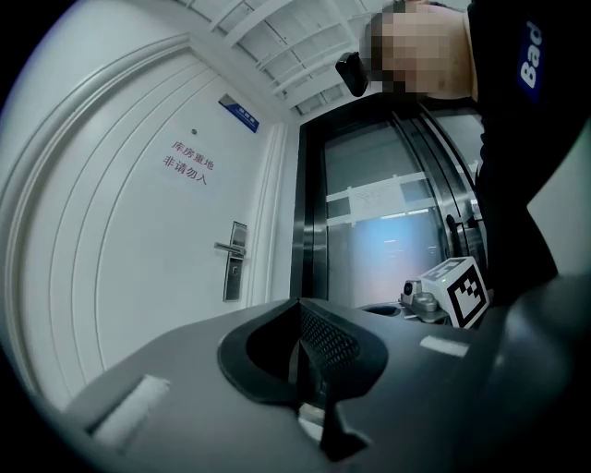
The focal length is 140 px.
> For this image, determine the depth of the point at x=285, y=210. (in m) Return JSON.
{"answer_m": 0.86}
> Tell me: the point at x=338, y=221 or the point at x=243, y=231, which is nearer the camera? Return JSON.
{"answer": "point at x=243, y=231"}
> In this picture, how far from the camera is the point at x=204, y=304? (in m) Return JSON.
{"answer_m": 0.42}
